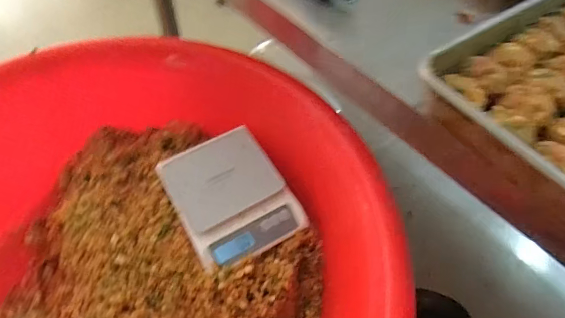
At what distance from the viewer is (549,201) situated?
0.989 ft

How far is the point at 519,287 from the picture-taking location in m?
0.927

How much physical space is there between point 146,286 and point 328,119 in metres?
0.318

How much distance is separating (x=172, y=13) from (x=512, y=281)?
99.8 centimetres

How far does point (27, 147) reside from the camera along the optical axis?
597 mm

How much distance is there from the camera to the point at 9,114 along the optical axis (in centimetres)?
56.0

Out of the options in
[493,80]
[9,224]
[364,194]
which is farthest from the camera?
[9,224]

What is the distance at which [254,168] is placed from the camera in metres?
0.570

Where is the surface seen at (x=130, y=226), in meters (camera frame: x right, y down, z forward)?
(-0.208, 0.093, 0.539)

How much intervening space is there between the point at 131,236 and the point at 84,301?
0.310 ft

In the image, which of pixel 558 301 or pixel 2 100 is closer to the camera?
pixel 2 100

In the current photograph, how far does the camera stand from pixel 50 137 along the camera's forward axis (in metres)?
0.617

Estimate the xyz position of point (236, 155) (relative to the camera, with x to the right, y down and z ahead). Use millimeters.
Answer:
(-68, -6, 573)

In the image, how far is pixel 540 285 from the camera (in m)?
0.900

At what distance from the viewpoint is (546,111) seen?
0.331 meters

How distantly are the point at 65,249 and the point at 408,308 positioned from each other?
17.10 inches

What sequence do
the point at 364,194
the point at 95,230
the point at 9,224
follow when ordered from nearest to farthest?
the point at 364,194, the point at 95,230, the point at 9,224

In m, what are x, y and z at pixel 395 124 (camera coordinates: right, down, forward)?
(0.120, -0.037, 0.423)

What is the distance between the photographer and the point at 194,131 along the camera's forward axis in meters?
0.621

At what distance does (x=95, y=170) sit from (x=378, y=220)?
0.420m

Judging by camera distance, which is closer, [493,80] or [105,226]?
[493,80]

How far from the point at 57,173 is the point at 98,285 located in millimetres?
240

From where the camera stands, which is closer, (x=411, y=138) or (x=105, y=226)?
(x=411, y=138)
